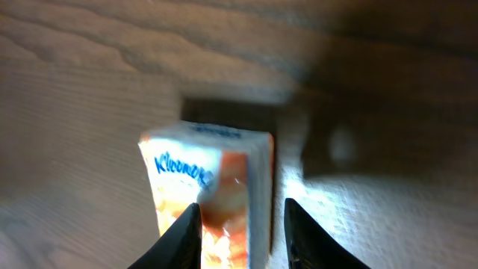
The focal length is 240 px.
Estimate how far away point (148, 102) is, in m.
0.131
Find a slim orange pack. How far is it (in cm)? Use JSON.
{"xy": [208, 160], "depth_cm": 8.9}
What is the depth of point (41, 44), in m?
0.155
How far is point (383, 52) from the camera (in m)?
0.079
